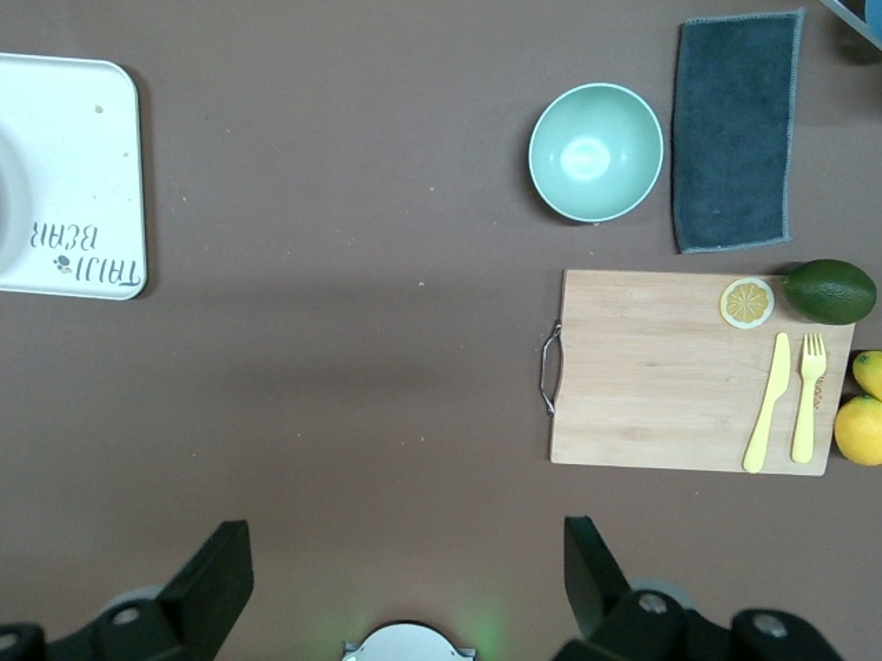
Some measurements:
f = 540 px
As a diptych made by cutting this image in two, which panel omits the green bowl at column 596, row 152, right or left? Left.
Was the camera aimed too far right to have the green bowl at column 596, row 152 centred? No.
